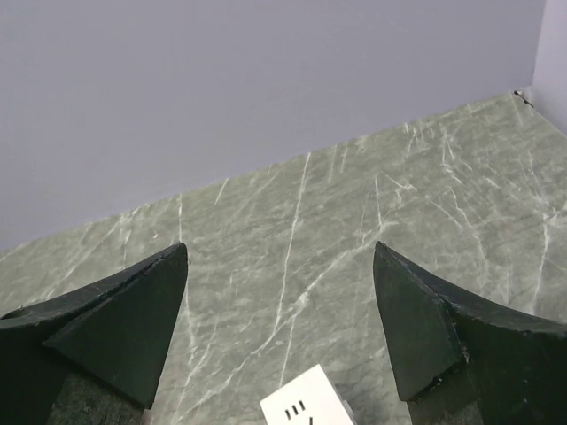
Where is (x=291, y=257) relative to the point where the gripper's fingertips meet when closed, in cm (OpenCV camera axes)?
(0.7, 4.2, 30.1)

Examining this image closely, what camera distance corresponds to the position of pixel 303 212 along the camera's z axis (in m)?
0.499

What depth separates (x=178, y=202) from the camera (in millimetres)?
610

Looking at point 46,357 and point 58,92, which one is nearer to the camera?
point 46,357

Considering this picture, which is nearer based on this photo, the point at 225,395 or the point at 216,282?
the point at 225,395

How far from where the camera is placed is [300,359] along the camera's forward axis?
35.7 centimetres

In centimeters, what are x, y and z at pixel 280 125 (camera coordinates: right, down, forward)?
(-1.5, -13.6, 55.7)

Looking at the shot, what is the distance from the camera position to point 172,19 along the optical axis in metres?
0.441

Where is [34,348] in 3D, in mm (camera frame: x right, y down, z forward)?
(-48, 26, 65)

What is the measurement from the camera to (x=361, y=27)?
18.32 inches

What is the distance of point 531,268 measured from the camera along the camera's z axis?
0.345 meters

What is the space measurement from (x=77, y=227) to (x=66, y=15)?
38.3 cm

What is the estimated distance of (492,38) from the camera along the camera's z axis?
0.486 m

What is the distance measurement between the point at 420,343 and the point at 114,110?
55.3 centimetres

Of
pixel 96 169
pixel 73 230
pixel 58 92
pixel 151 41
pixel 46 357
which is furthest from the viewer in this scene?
pixel 73 230

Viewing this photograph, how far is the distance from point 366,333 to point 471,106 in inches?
15.75

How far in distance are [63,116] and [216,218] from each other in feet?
0.906

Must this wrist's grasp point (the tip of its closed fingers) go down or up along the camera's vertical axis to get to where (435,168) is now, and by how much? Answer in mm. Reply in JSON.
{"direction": "up", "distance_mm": 76}

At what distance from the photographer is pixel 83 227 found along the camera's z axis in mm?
656

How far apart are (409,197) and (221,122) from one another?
1.004ft

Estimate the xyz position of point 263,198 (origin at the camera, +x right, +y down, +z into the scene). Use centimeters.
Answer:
(-4.1, -1.8, 54.7)

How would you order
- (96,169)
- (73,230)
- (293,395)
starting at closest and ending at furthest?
(293,395) < (96,169) < (73,230)

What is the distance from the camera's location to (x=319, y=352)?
1.165ft

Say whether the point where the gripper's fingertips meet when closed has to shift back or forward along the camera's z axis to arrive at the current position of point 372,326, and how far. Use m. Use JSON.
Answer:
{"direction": "forward", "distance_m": 0.208}

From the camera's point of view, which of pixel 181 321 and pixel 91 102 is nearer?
pixel 181 321

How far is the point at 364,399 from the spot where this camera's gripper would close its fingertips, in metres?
0.237

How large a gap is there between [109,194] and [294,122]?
0.360 metres
